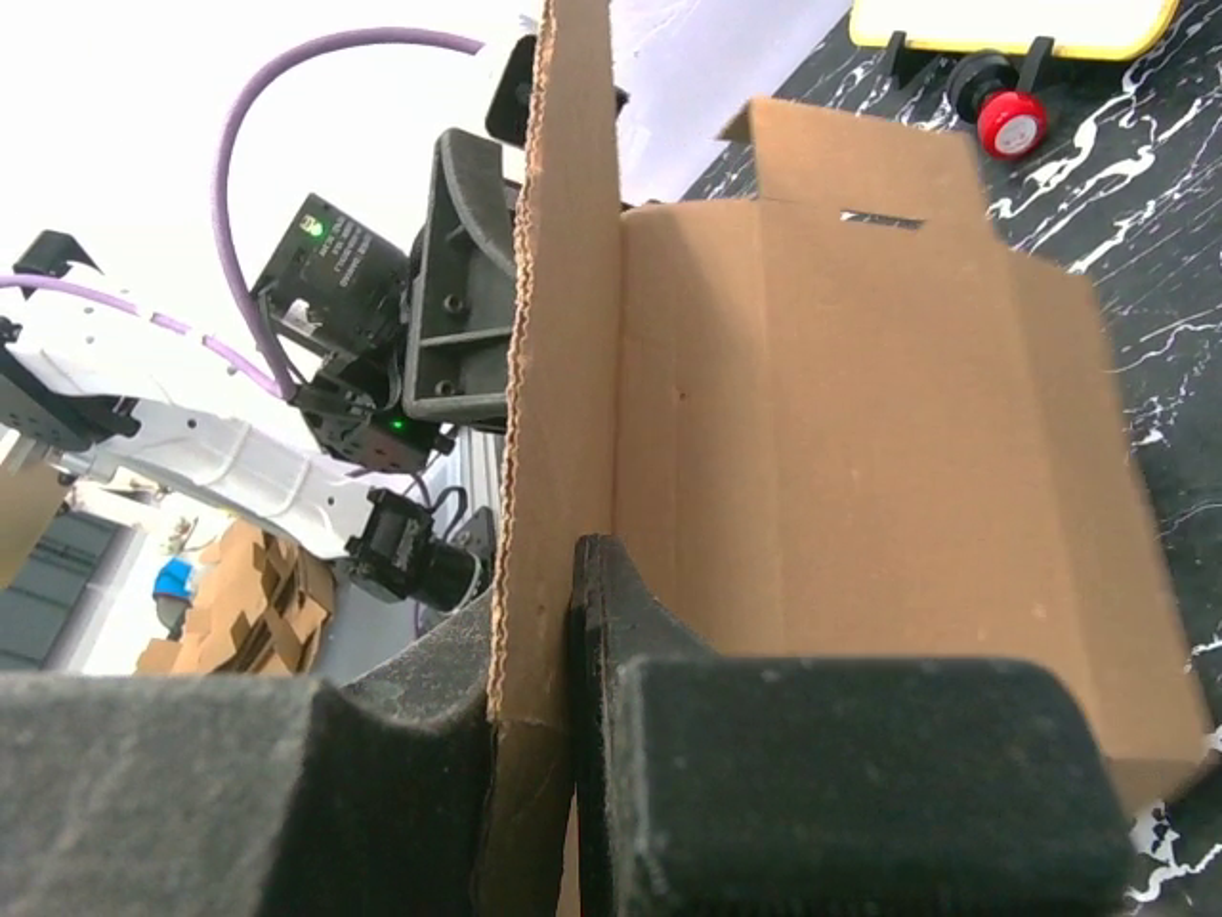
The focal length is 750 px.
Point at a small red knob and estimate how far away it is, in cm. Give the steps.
Position in the image: (1012, 125)
Opposite edges: (1011, 90), (1011, 159)
Span in pixels = 159 − 90 = 69 px
Physical span ≈ 3.9 cm
Distance = focal length × physical span / span in pixels = 750 × 3.9 / 69 = 42.4 cm
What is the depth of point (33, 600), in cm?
241.1
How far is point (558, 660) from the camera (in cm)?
10.0
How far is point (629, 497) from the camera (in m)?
0.207
